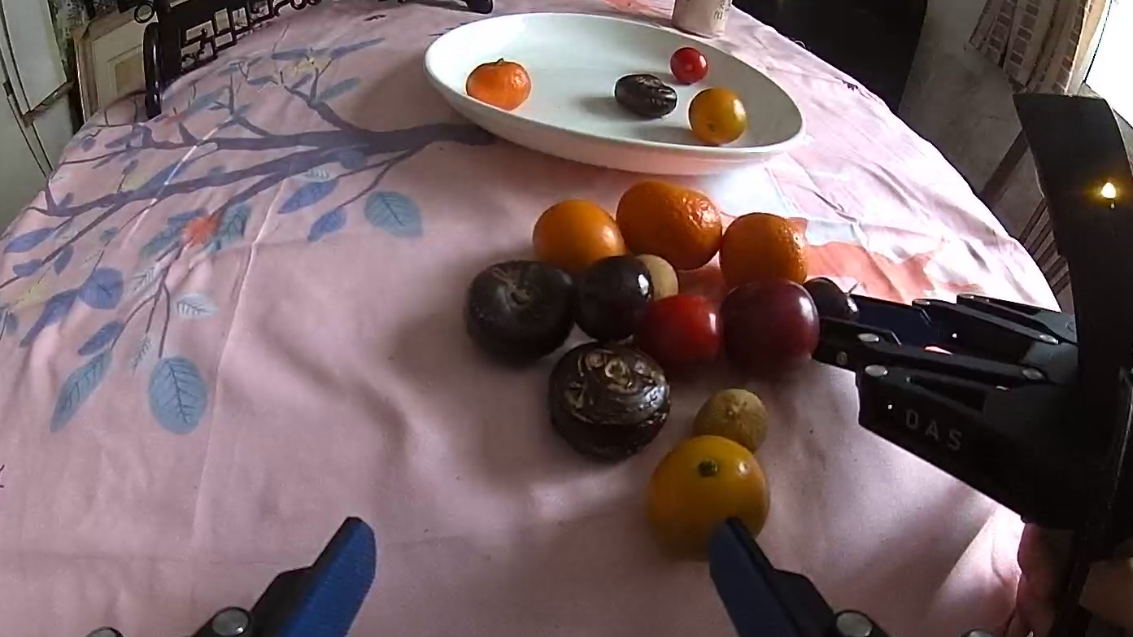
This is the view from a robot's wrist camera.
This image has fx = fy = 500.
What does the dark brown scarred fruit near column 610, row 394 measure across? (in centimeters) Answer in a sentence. A gripper closing on the dark brown scarred fruit near column 610, row 394 needs an opening of about 3.7 centimeters.
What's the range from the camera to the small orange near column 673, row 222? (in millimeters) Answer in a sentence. The estimated depth of the small orange near column 673, row 222 from the camera is 184 millimeters.
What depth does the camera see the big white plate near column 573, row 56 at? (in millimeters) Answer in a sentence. The camera sees the big white plate near column 573, row 56 at a depth of 338 millimeters.
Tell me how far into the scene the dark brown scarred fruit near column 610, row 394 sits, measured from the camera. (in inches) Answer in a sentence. The depth of the dark brown scarred fruit near column 610, row 394 is 5.9 inches.
